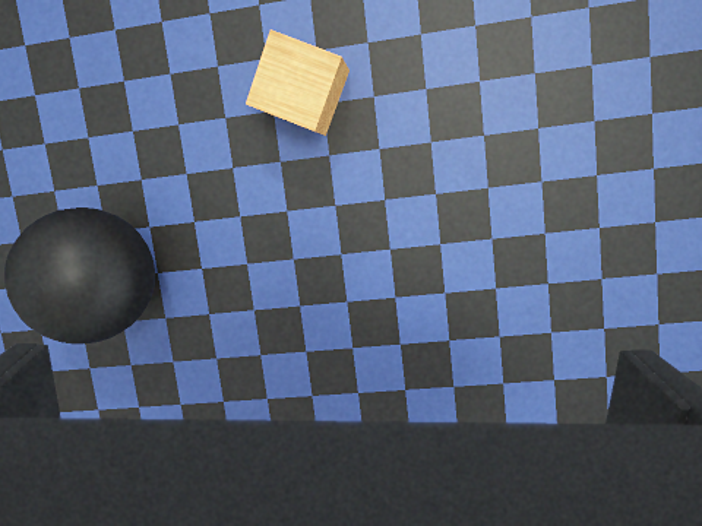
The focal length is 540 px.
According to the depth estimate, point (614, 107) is 23 cm from the camera.
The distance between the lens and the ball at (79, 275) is 20 cm.
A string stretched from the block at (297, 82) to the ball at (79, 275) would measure 11 cm.
